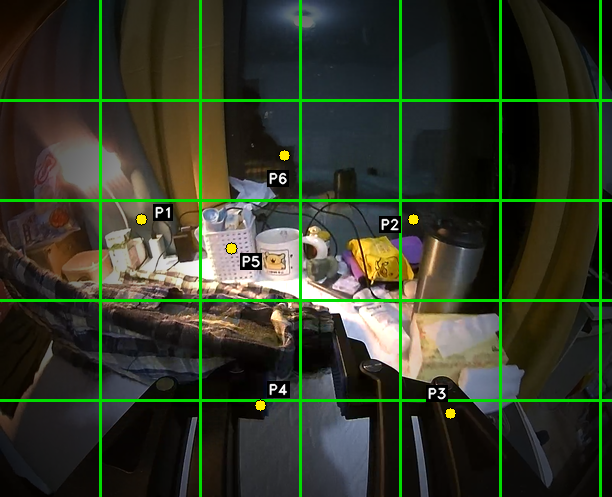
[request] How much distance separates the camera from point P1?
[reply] 47 cm
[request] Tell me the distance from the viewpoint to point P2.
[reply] 61 cm
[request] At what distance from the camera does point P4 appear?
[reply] 6 cm
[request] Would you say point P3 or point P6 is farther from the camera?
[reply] Point P6
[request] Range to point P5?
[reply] 43 cm
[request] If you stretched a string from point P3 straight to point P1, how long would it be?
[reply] 62 cm
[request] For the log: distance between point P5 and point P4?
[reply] 39 cm
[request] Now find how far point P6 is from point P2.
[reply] 39 cm
